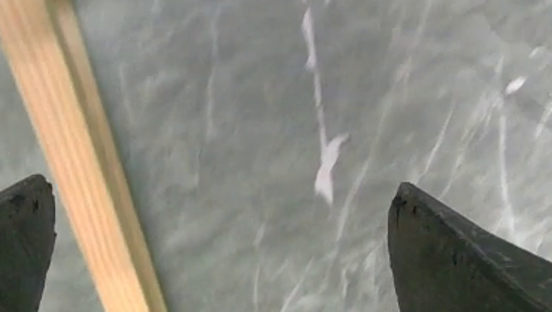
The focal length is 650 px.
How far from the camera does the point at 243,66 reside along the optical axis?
0.738 ft

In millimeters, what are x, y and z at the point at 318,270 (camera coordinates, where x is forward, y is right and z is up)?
(293, 19, -51)

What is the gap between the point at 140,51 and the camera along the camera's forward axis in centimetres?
21.0

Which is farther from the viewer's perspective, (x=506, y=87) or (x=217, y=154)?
(x=506, y=87)

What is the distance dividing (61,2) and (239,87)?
0.225 ft

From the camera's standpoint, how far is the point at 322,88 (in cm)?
24.0

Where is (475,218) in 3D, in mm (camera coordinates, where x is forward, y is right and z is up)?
(304, 92, -29)

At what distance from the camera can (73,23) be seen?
19.8cm

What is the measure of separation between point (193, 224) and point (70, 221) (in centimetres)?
4.7

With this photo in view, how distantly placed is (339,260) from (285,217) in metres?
0.040

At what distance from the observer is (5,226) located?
0.116m

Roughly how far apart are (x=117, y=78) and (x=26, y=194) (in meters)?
0.091

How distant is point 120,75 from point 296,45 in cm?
6.2

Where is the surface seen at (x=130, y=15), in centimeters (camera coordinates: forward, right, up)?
(20.3, -4.7, 4.5)

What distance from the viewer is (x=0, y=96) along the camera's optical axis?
0.669ft

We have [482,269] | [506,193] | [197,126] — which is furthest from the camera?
[506,193]

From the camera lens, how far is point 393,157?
26.9cm

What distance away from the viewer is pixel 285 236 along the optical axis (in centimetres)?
27.5

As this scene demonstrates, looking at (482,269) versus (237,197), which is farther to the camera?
(237,197)

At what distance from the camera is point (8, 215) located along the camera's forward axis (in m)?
0.118

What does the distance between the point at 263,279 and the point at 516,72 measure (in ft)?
0.451

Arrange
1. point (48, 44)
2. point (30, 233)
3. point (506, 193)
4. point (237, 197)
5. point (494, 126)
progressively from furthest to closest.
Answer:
point (506, 193), point (494, 126), point (237, 197), point (48, 44), point (30, 233)

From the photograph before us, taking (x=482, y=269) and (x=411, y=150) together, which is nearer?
(x=482, y=269)
